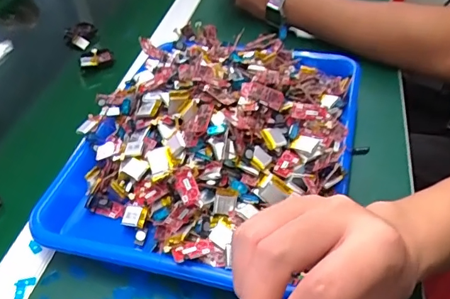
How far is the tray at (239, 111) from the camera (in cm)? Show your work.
Edge pixels: (90, 132), (346, 191)
Actual size ≈ 25.5 cm
Size in the image = √((346 − 90)² + (191 − 132)²) = 263 px
Focal length ≈ 450 px
Distance = focal length × actual size / size in the image = 450 × 25.5 / 263 = 43.6 cm
